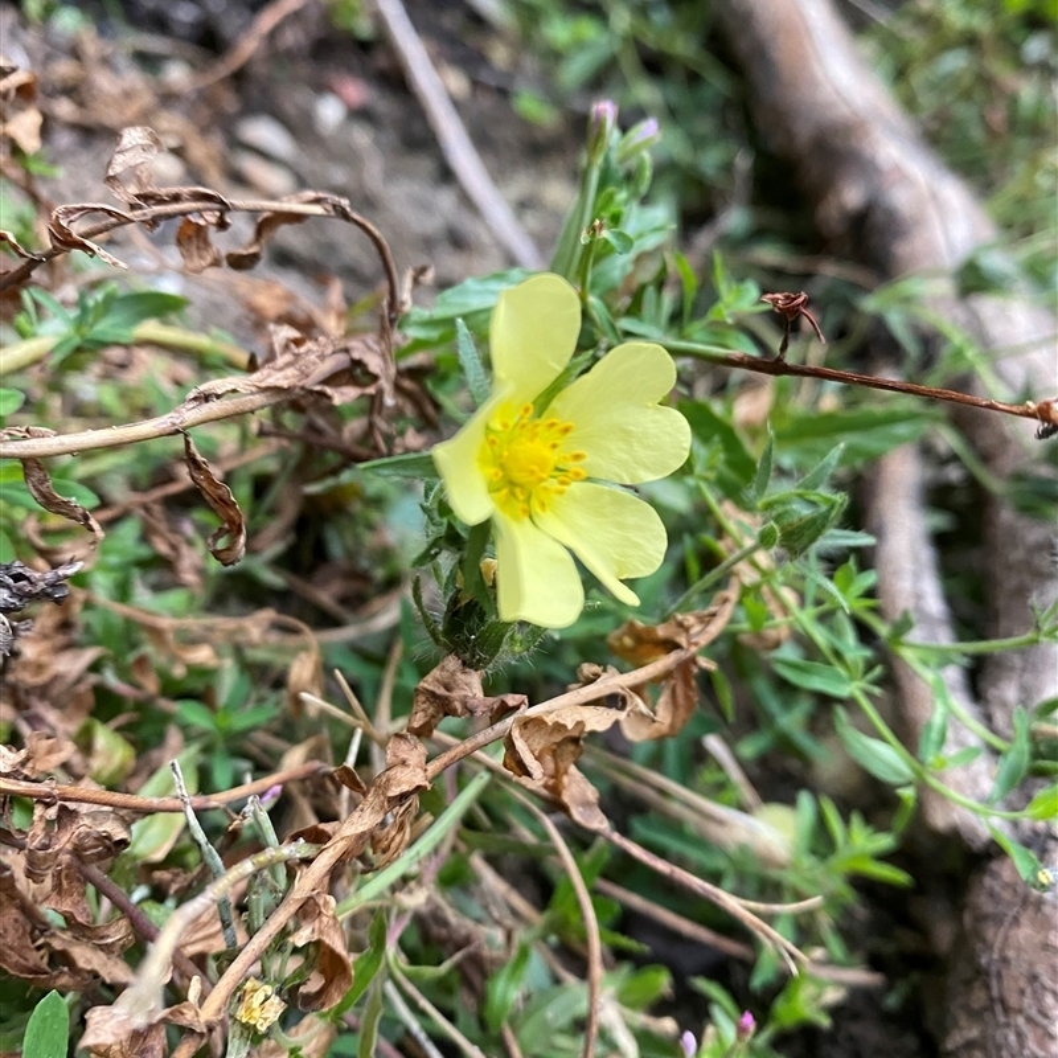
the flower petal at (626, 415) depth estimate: 9.8 cm.
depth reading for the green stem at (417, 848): 10.2 cm.
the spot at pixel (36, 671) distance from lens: 11.1 cm.
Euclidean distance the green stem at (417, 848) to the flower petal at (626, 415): 3.4 cm.
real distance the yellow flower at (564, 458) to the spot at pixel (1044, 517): 7.3 cm.
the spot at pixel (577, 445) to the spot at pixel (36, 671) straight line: 4.6 cm.
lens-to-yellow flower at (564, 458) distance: 9.9 cm.
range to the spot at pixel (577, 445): 10.0 cm.
